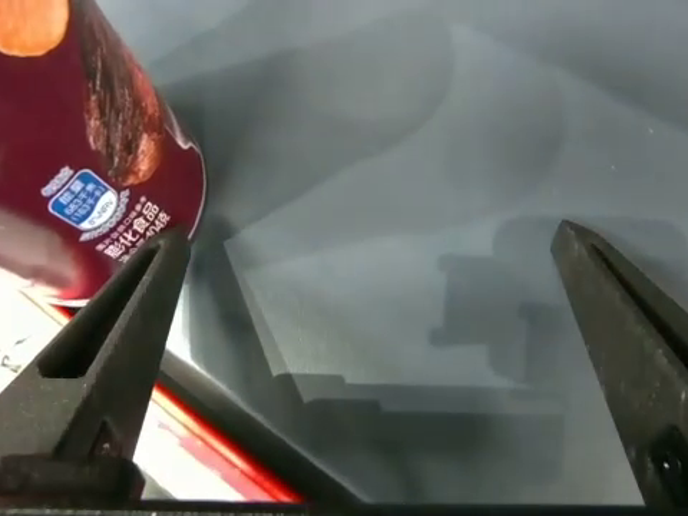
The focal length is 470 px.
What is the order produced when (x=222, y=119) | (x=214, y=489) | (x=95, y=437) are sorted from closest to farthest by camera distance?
(x=95, y=437)
(x=214, y=489)
(x=222, y=119)

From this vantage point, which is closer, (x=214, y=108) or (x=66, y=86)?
(x=66, y=86)

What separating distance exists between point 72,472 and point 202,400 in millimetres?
67

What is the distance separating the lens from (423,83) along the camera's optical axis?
0.494 ft

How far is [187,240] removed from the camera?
0.131 meters

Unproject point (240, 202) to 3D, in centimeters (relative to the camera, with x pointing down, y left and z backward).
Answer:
(-1.6, 3.1, -14.2)

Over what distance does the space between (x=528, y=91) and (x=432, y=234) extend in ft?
0.186

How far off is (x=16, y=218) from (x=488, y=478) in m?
0.120

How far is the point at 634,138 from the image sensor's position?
141mm

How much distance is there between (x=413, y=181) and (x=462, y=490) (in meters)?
0.084

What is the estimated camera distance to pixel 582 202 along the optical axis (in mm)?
136

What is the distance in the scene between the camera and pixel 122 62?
4.01 inches

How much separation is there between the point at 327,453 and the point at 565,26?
15.0 cm

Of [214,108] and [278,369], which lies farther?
[214,108]

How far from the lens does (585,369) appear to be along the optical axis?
12.2 centimetres

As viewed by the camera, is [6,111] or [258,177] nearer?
[6,111]

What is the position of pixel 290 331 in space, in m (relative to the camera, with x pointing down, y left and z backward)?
(0.020, 0.014, -0.129)

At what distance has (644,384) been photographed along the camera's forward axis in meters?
0.086

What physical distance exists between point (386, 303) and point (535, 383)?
43mm

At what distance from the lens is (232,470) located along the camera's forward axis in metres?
0.125

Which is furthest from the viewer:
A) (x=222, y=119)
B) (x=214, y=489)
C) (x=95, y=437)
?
(x=222, y=119)

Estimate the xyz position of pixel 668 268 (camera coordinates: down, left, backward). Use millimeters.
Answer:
(3, -88, -129)

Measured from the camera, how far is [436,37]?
0.156m
